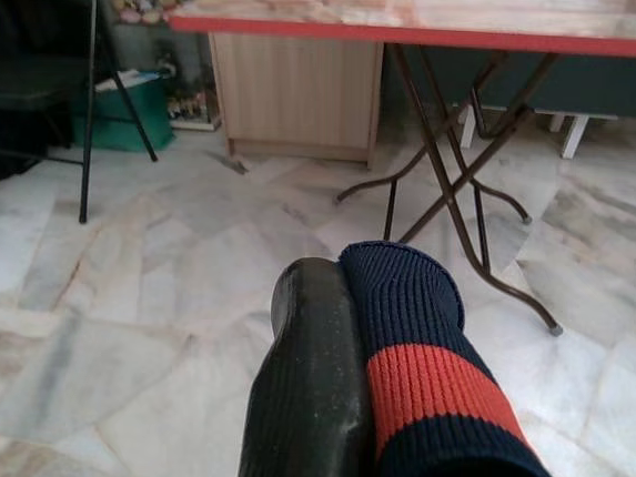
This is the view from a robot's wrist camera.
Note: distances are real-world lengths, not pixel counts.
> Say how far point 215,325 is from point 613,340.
approximately 936mm
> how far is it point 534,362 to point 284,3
approximately 882mm
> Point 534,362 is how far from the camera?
approximately 990mm
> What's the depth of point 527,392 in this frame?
approximately 930mm
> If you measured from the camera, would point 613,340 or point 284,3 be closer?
point 284,3
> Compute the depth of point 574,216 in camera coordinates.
approximately 1432mm
